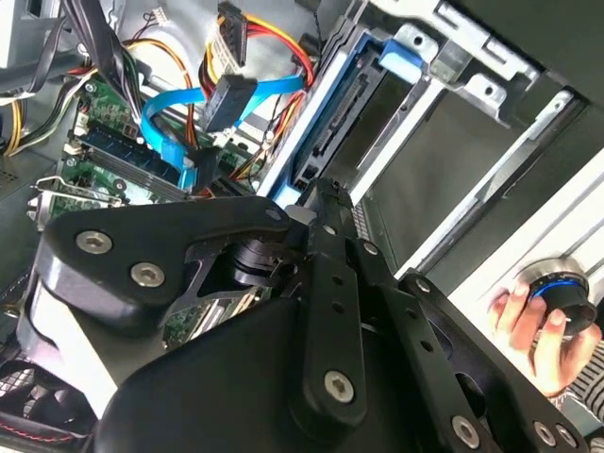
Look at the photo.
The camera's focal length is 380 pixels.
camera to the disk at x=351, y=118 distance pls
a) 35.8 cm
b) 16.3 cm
b
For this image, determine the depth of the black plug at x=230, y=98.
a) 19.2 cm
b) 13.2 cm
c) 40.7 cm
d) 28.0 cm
b
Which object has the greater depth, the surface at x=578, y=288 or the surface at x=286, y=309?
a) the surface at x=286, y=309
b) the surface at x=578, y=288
b
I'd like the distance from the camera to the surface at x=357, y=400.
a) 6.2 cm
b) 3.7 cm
a
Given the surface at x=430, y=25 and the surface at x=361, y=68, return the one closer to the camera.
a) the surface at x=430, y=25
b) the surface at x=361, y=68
a
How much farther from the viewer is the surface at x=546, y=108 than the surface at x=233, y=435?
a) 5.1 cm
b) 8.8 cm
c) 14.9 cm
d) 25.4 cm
b
